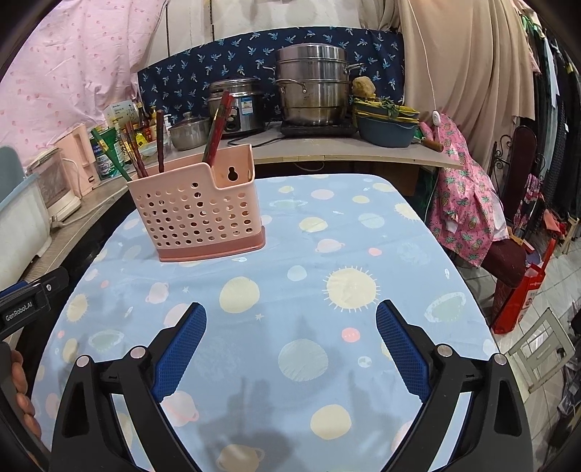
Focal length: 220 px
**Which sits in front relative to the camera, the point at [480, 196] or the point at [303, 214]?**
point at [303, 214]

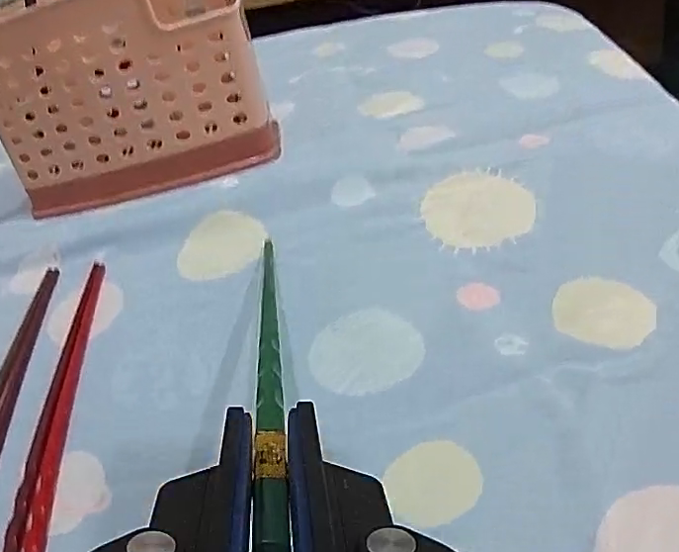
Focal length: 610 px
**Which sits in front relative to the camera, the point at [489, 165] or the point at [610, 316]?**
point at [610, 316]

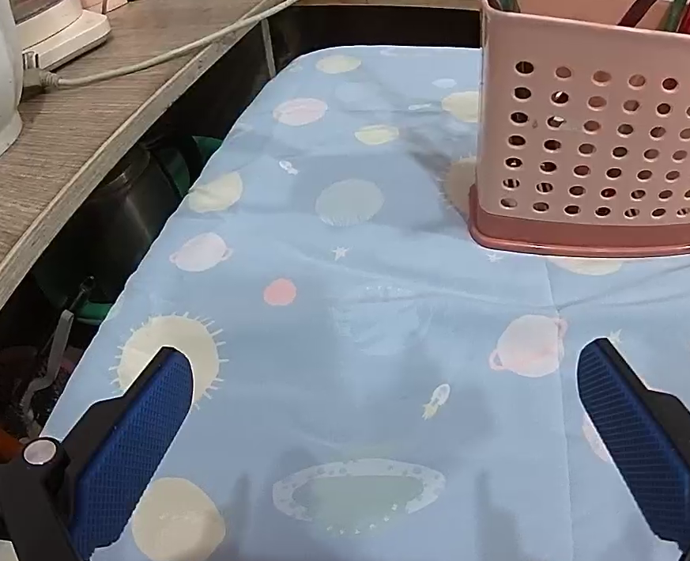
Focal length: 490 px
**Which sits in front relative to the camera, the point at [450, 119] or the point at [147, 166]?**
point at [450, 119]

